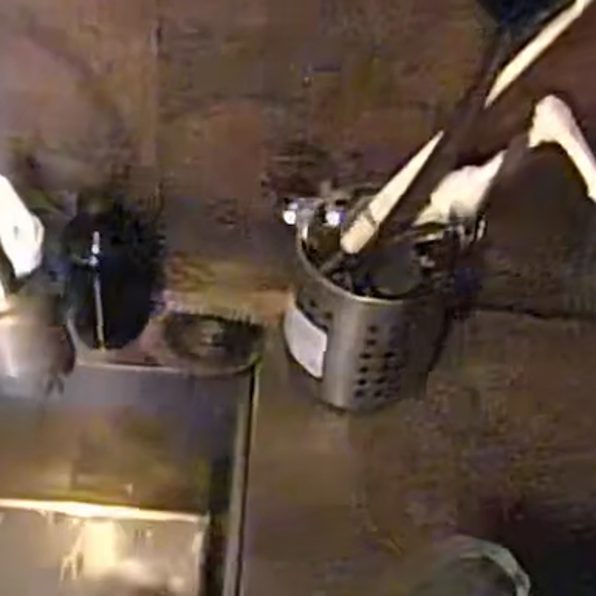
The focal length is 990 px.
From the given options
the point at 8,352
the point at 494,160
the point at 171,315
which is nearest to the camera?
the point at 8,352

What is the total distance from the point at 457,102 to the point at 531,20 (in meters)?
0.07

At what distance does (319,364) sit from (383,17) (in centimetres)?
25.4

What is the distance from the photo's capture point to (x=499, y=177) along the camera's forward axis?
655 mm

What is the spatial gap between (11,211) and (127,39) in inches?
5.79

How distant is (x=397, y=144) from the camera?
2.214 feet

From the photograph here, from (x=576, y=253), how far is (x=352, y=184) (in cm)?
16.1

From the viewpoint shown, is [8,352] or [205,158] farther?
[205,158]

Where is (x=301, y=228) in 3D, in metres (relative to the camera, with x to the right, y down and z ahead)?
(0.002, -0.050, 0.708)

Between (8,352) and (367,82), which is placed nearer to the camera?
(8,352)

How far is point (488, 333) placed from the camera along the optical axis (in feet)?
2.26

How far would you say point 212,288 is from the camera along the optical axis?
77.4 centimetres

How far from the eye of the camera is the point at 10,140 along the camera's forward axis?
698 millimetres

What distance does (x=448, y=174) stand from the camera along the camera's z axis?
2.184 ft

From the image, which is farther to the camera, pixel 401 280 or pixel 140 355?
pixel 140 355

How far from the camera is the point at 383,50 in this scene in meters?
0.64

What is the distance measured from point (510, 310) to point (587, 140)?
12.5 centimetres

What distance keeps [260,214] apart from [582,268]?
0.23m

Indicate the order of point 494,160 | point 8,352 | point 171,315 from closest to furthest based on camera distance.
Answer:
1. point 8,352
2. point 494,160
3. point 171,315

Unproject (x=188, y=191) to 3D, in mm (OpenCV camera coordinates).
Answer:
(-80, -77, 718)

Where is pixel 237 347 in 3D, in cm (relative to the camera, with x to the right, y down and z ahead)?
(-4.8, 3.9, 77.7)

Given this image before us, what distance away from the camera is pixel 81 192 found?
71.5 cm

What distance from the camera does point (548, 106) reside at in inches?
24.46
